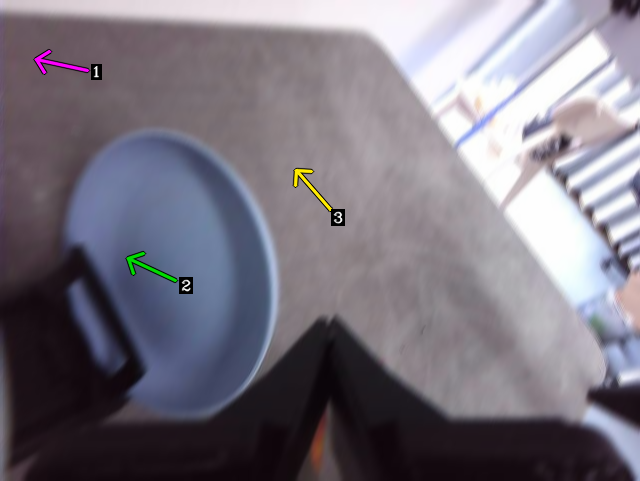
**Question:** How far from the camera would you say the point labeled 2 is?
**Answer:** Approximately 369 mm.

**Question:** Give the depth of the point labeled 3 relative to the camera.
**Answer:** Approximately 613 mm.

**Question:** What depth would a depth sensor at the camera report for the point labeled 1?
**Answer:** Approximately 472 mm.

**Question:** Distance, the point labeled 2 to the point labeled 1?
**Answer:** Approximately 268 mm.

